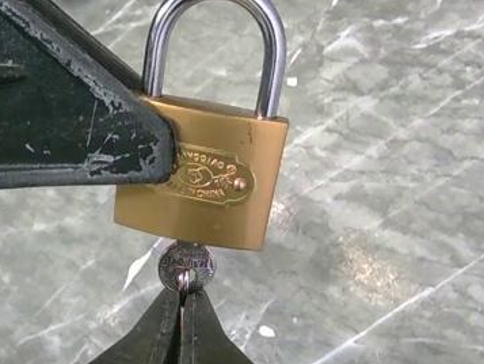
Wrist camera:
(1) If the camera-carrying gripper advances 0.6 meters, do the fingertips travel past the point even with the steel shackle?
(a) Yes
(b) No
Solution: a
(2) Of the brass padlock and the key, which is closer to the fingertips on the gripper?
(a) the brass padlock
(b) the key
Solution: b
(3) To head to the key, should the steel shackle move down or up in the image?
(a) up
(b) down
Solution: b
